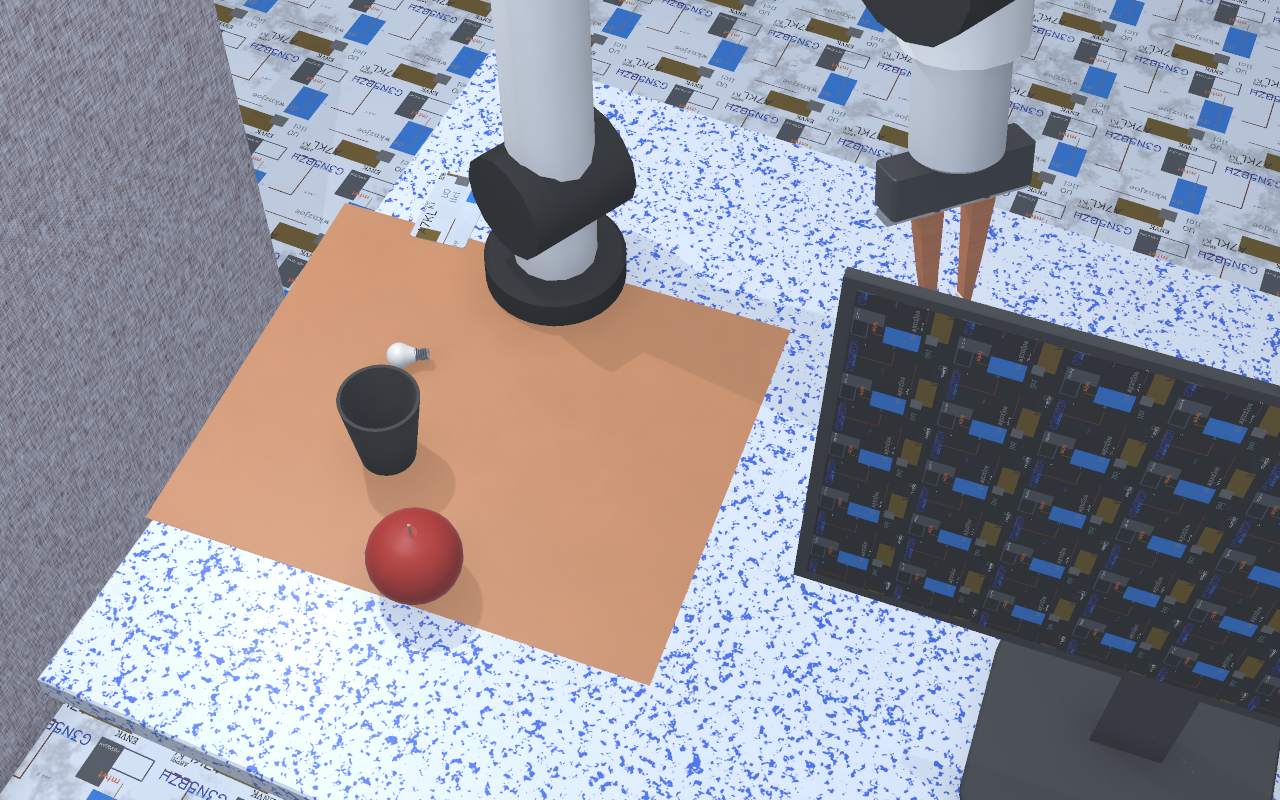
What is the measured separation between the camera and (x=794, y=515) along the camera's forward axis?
1.408 metres

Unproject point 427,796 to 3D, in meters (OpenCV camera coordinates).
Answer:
(-0.157, 0.293, 1.257)

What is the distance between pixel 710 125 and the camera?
167.6cm

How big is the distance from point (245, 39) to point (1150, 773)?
2061 mm

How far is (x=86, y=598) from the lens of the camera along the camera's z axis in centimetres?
206.6

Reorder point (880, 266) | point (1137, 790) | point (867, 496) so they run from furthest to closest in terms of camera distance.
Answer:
point (880, 266) → point (1137, 790) → point (867, 496)

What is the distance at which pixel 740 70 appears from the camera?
278.9 cm

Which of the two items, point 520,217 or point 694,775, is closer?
point 694,775

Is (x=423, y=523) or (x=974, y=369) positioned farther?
(x=423, y=523)

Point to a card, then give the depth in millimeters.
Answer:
(448, 212), 1602 millimeters

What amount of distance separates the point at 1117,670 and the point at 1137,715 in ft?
0.244

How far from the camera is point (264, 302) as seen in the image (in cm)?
224.4

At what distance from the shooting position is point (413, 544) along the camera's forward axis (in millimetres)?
1304

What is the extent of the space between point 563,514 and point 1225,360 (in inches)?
23.90

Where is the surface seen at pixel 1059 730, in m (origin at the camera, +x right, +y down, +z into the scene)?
(0.317, 0.250, 1.285)

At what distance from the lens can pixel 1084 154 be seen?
2.685m

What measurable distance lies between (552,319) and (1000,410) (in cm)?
59.1

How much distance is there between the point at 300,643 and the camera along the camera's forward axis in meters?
1.331
